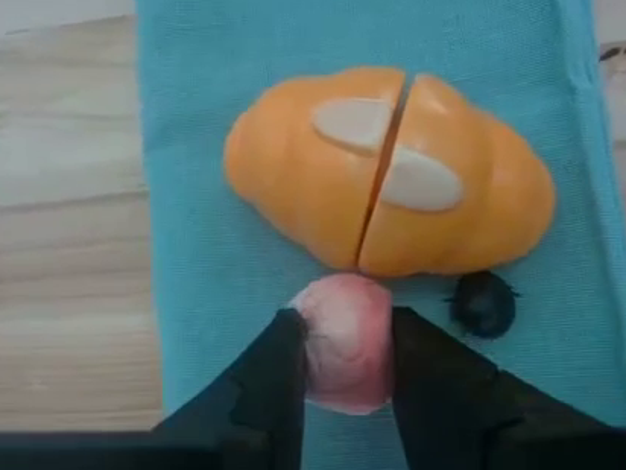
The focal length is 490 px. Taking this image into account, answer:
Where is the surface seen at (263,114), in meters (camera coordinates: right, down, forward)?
(-0.011, -0.025, 0.104)

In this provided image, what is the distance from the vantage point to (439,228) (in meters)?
0.09

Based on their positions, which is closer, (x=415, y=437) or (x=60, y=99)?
(x=415, y=437)

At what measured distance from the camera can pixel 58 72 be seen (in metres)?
0.14

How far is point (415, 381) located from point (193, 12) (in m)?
0.11

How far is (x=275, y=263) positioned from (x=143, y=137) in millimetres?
52

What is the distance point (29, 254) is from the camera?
13.8cm

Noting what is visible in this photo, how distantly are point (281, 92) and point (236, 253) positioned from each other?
0.135 ft

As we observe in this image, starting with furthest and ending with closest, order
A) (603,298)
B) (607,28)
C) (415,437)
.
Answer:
(607,28)
(603,298)
(415,437)

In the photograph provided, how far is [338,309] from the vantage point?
96 millimetres

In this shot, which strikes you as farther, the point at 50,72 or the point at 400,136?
the point at 50,72

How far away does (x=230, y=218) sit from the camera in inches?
4.87

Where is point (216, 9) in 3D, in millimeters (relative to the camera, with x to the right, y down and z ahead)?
(-26, -59, 130)

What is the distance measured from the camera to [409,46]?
0.12m

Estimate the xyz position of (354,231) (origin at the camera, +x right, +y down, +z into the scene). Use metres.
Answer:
(0.008, -0.001, 0.096)

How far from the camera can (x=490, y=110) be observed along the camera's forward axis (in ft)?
0.39

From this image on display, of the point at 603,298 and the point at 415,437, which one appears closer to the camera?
the point at 415,437

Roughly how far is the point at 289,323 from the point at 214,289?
33mm

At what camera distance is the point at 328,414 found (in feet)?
0.37

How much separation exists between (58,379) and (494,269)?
0.12 metres

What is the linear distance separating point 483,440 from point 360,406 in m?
0.04

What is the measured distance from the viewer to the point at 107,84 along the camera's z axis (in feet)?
0.47

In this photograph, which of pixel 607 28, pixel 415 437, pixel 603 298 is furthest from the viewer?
pixel 607 28
